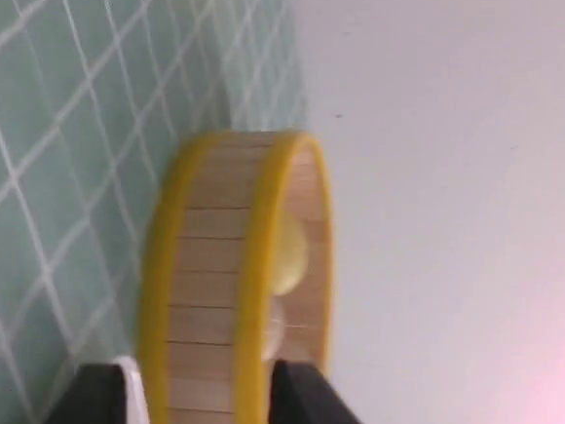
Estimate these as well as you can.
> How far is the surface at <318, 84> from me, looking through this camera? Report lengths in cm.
It's roughly 86.4 cm from the lens.
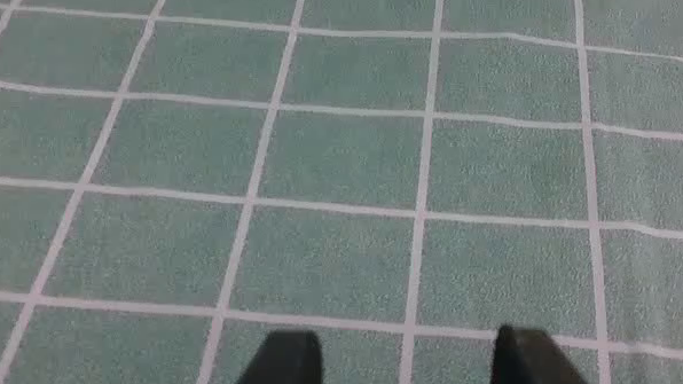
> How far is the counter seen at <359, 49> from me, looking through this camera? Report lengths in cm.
It's roughly 34.3 cm from the lens.
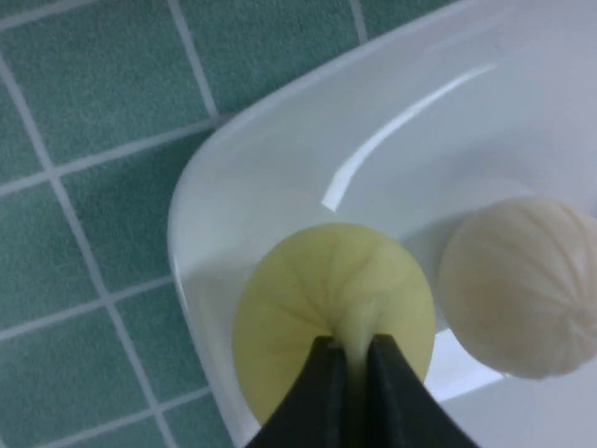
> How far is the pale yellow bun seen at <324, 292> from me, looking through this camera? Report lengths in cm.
It's roughly 13.1 cm from the lens.
